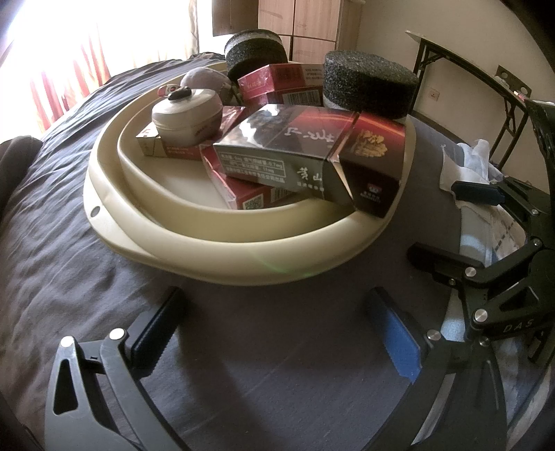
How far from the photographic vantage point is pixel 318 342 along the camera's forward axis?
9.5 cm

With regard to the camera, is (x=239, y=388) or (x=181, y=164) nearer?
(x=239, y=388)

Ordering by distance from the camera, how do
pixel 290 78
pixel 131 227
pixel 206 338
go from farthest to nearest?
pixel 290 78, pixel 206 338, pixel 131 227

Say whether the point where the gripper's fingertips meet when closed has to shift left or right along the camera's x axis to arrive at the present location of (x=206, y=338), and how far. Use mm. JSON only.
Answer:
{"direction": "left", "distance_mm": 34}

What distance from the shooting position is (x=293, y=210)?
0.09 metres

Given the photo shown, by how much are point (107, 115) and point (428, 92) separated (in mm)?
2008

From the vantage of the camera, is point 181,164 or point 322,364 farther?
point 181,164

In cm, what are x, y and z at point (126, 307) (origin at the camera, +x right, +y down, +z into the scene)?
(-8.2, 4.5, 9.1)

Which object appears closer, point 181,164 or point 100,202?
point 100,202

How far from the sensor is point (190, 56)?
1.28m

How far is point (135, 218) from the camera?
0.07 meters

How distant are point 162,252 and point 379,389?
0.406 ft

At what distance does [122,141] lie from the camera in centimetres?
12.3

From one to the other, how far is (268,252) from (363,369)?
0.08m

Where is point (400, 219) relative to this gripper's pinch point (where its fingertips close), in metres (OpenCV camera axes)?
(0.091, -0.040, 0.002)

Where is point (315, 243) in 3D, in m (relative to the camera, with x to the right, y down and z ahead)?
(0.015, 0.006, 0.073)

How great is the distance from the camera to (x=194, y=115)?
10.5cm

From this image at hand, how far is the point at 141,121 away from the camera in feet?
0.47

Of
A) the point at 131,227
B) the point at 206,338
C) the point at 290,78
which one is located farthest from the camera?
the point at 290,78

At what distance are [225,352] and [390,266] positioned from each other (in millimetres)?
106

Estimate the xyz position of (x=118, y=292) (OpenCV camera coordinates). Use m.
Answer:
(-0.090, 0.039, 0.094)

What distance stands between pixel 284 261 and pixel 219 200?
6.1cm

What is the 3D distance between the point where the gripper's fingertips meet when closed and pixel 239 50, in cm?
19.7

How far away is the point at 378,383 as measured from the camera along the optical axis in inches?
3.13

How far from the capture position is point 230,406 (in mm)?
74

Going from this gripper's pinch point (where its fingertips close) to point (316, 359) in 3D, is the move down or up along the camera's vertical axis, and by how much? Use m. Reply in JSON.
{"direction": "down", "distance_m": 0.032}

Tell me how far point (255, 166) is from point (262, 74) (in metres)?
0.09
